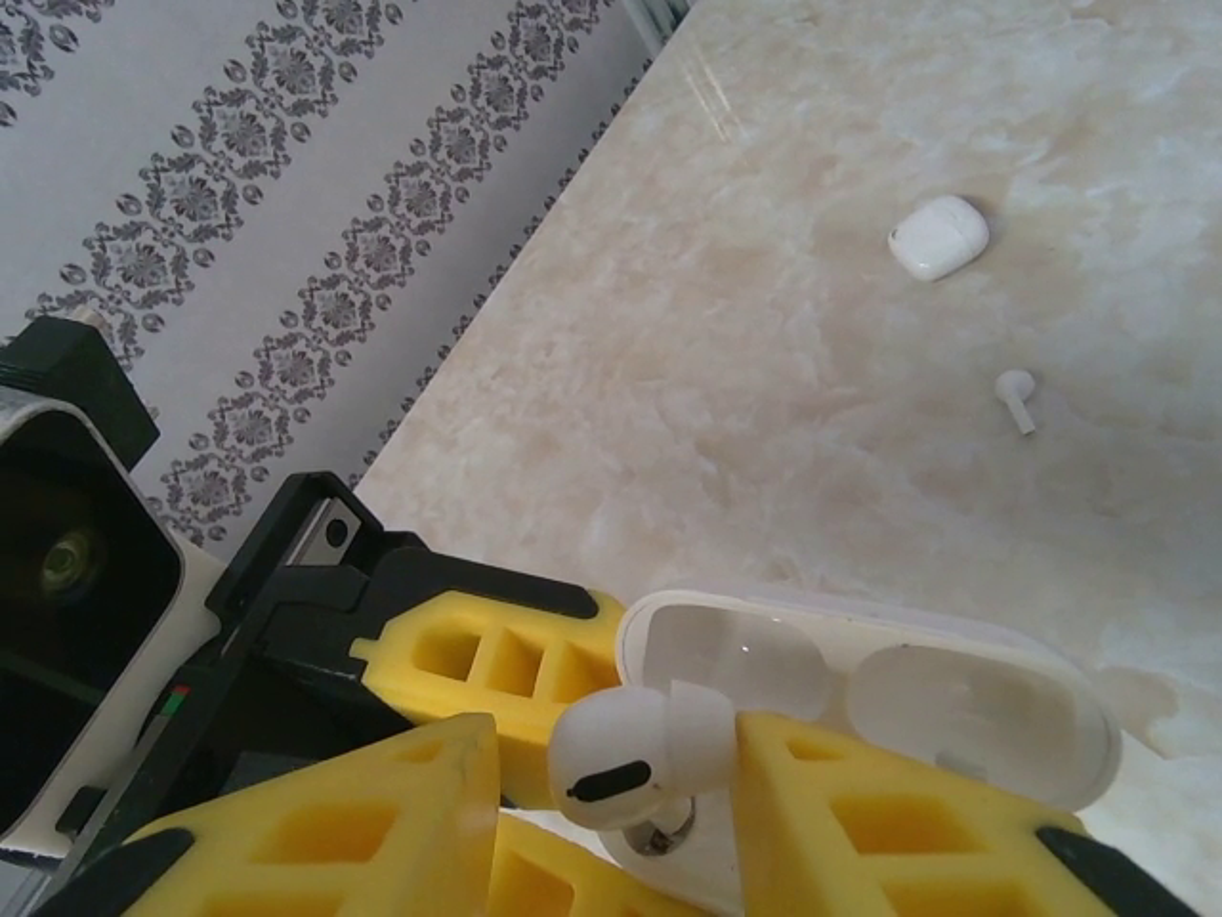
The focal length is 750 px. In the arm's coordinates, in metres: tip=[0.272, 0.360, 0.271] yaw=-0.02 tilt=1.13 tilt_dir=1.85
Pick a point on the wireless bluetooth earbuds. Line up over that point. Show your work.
Wireless bluetooth earbuds: at (640, 755)
Going straight down, the gripper lands at: (616, 750)
Offset right in the picture: about 0.009 m
Offset up in the picture: about -0.004 m
Picture right, in the arm's axes = (cos(yaw), sin(yaw)) = (cos(-0.02), sin(-0.02)) = (1.000, -0.020)
Picture up, in the arm's axes = (-sin(yaw), cos(yaw)) = (0.020, 1.000)
Move = offset right * picture right + offset up * picture up = 0.009 * (1.000, -0.020) + (-0.004) * (0.020, 1.000) = (0.009, -0.004) m
Target = tip + move = (0.272, 0.360) + (0.009, -0.004) = (0.281, 0.356) m
Length of the move = sqrt(0.009^2 + (-0.004)^2) = 0.010 m
Lined up before the move (within 0.02 m)? 0.010 < 0.02, so yes
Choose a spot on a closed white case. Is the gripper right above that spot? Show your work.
Closed white case: at (938, 235)
Going straight down, the gripper lands at: (616, 750)
Offset right in the picture: about 0.060 m
Offset up in the picture: about 0.302 m
Picture right, in the arm's axes = (cos(yaw), sin(yaw)) = (cos(-0.02), sin(-0.02)) = (1.000, -0.020)
Picture up, in the arm's axes = (-sin(yaw), cos(yaw)) = (0.020, 1.000)
Move = offset right * picture right + offset up * picture up = 0.060 * (1.000, -0.020) + 0.302 * (0.020, 1.000) = (0.066, 0.301) m
Target = tip + move = (0.272, 0.360) + (0.066, 0.301) = (0.338, 0.661) m
Length of the move = sqrt(0.066^2 + 0.301^2) = 0.308 m
Lined up (within 0.02 m)? 0.308 >= 0.02, so no
